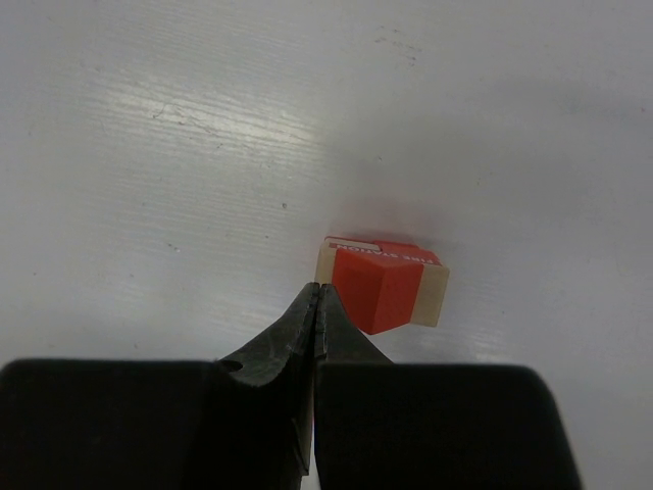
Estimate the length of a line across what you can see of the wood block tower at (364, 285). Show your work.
True span ≈ 5.8 cm
Opposite edges: (317, 280), (443, 295)
Span in the image = √((443 - 317)² + (295 - 280)²) = 127 px
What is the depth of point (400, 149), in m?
0.240
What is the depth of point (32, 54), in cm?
23.0
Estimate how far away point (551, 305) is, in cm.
26.1
